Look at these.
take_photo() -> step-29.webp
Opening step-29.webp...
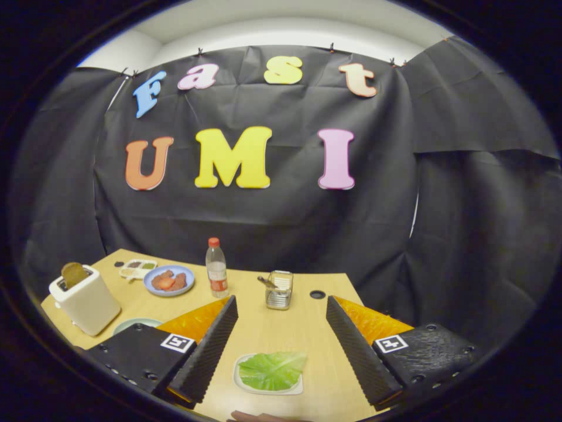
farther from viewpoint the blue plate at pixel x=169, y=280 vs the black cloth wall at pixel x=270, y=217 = the black cloth wall
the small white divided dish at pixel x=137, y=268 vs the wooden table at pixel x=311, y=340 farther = the small white divided dish
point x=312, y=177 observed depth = 814 mm
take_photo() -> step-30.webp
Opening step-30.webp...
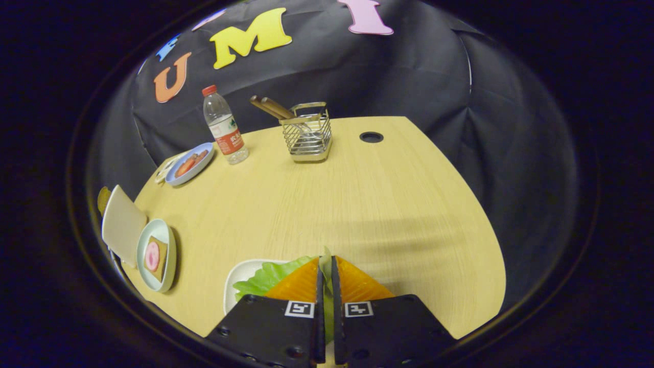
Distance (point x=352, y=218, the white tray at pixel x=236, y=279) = 181 mm
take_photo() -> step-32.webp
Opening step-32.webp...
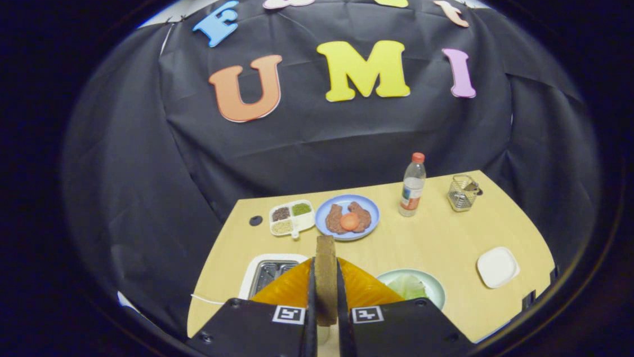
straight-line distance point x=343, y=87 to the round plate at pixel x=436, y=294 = 828 mm
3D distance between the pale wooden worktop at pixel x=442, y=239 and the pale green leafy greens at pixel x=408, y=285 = 210 mm
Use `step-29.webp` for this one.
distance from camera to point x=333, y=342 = 347 mm
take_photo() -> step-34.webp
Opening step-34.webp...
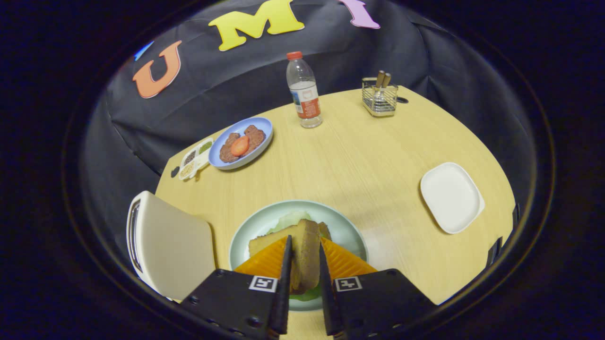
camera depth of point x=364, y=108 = 425 mm
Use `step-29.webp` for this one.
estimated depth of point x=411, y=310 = 634 mm
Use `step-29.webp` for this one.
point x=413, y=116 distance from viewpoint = 688 mm
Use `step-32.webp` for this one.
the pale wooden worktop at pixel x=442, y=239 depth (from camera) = 411 mm
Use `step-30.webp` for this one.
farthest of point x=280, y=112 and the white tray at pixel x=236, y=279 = point x=280, y=112
